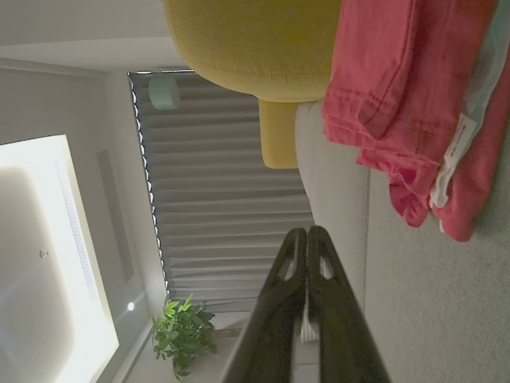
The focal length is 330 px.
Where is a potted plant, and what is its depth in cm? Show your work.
Position in the image: (183, 338)
Edge pixels: (156, 354), (207, 311)
Span in pixels = sqrt((207 - 156)**2 + (354 - 311)**2) = 67 px
Physical span ~ 67.8 cm
Depth = focal length * physical span / span in pixels = 330 * 67.8 / 67 = 333.9 cm
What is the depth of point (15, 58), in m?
2.180
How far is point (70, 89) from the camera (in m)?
2.985
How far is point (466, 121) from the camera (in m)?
0.167
